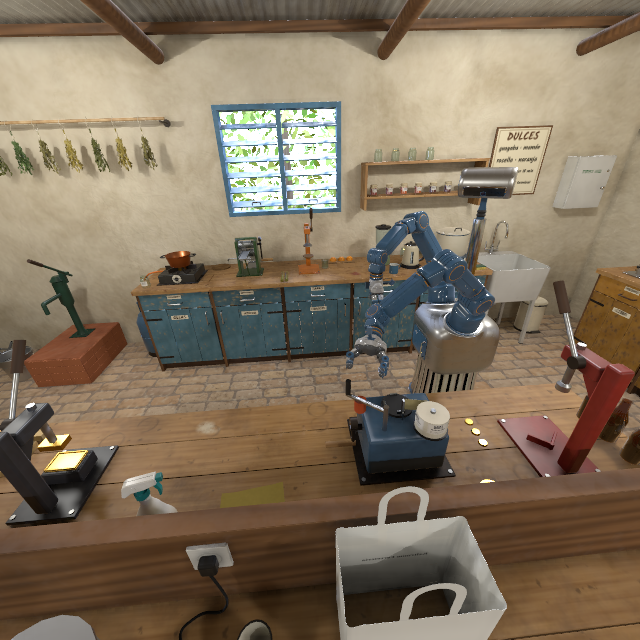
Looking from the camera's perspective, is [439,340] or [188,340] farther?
[188,340]

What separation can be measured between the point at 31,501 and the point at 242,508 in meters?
0.73

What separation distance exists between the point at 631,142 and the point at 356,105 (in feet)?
8.93

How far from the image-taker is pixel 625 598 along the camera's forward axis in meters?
0.71

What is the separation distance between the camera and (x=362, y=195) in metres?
2.84

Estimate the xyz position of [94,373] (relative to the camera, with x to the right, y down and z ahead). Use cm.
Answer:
(-218.7, 51.9, 290.7)

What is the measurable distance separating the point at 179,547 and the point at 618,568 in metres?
1.07

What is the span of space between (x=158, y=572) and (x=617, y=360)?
11.455ft

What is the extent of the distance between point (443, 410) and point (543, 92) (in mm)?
3277

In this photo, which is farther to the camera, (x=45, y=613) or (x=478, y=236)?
(x=478, y=236)

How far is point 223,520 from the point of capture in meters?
0.63

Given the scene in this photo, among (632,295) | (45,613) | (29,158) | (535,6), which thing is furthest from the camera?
(29,158)

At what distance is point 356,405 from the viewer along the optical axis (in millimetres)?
991

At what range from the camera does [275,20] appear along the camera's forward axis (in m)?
2.13

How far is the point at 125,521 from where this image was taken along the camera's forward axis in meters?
0.64

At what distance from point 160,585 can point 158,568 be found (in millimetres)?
79

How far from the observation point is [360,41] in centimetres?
239.5

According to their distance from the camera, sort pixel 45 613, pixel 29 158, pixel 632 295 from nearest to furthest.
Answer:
pixel 45 613 → pixel 632 295 → pixel 29 158

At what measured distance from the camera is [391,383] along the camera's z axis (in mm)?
2732

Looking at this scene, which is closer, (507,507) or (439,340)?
(507,507)

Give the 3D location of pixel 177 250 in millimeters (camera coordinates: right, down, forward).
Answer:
(-1451, -707, 3051)

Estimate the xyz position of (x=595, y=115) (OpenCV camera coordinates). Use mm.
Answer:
(2542, -1887, 2766)

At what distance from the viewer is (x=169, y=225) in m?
2.93
